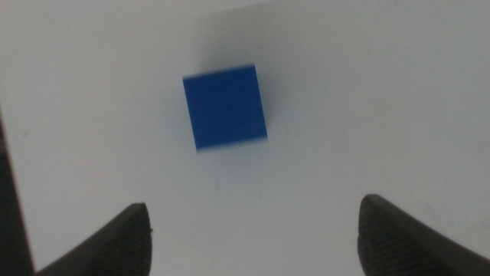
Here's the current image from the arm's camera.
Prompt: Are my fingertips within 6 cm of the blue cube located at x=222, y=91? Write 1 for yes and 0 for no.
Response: 0

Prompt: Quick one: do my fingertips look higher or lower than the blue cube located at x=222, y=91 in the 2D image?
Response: lower

